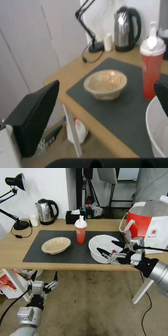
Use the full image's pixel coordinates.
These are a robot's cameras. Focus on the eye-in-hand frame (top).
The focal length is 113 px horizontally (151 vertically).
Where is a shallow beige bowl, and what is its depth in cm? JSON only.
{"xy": [105, 83], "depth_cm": 59.8}
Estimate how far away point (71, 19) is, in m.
1.279
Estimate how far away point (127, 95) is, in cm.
55.5
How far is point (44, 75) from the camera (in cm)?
135.1
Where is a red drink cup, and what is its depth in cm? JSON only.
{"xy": [152, 67], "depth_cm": 42.8}
